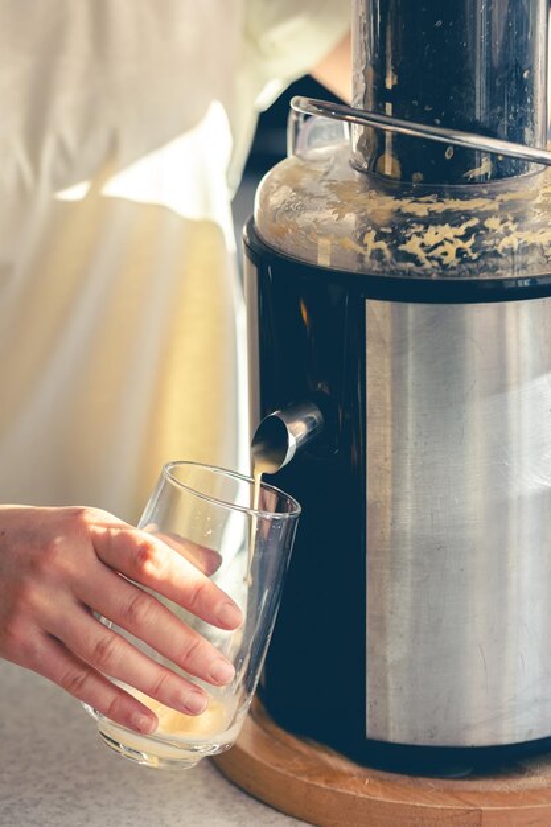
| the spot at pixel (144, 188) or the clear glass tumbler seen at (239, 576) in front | clear glass tumbler seen at (239, 576) |
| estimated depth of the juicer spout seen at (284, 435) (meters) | 0.935 |
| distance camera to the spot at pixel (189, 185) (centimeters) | 123.2 |
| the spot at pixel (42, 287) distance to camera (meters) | 1.212 |
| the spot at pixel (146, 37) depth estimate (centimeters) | 120.9 |
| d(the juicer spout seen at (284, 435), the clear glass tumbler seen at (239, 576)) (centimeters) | 6.7 |
